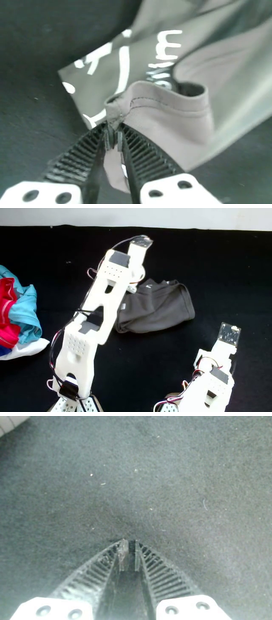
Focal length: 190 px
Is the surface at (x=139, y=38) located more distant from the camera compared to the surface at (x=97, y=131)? yes
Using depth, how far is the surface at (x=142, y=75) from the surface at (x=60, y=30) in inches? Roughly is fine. 4 inches
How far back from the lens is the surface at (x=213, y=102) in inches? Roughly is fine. 7 inches
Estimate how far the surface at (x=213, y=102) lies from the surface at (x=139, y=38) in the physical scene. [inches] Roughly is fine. 3 inches
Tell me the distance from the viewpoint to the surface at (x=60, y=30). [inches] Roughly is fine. 7 inches
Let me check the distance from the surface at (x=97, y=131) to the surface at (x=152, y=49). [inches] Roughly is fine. 3 inches
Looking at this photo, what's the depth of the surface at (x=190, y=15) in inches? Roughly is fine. 6 inches
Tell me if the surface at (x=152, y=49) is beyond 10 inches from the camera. no
